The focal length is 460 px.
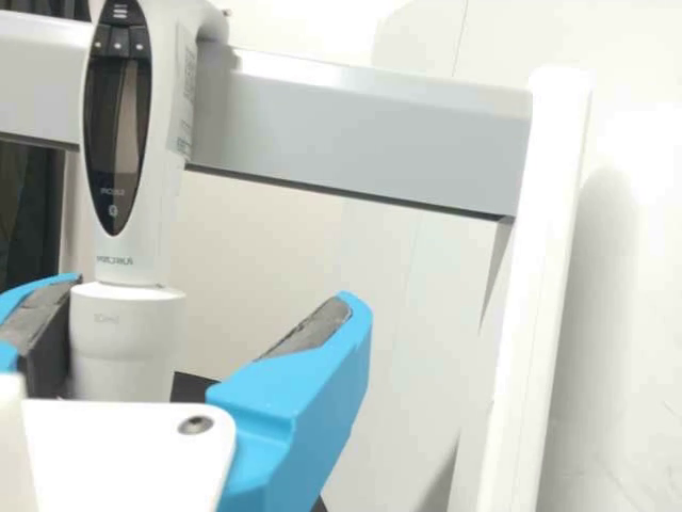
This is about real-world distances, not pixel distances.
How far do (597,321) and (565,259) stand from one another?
0.175 ft

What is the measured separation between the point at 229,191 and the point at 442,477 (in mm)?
737

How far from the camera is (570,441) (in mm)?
207

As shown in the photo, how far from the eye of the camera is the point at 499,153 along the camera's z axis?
17.4 cm

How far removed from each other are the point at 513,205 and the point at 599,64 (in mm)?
91

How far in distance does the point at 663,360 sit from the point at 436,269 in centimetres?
13.8

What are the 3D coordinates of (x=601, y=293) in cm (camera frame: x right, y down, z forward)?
(10.9, 1.6, 20.0)

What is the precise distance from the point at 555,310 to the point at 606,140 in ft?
0.294

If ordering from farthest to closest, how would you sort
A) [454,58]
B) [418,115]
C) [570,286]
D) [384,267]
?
[384,267] → [454,58] → [570,286] → [418,115]

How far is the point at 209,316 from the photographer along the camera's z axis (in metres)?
0.929

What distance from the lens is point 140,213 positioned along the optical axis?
5.92 inches

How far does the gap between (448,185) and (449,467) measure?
17.2 centimetres

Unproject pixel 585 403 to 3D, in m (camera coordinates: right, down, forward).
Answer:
(0.103, 0.064, 0.201)

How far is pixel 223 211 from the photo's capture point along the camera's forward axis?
0.906 metres

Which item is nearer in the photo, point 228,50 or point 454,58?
point 228,50

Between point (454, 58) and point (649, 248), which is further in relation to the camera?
point (454, 58)

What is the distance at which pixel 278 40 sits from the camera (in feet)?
2.803

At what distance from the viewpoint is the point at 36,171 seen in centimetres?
88.3

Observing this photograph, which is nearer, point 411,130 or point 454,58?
point 411,130

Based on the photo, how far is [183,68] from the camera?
6.38 inches

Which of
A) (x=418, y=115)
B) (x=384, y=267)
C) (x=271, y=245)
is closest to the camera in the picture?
(x=418, y=115)

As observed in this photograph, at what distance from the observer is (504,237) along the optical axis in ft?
0.599

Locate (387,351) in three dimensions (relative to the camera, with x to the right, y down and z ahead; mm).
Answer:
(31, 71, 345)
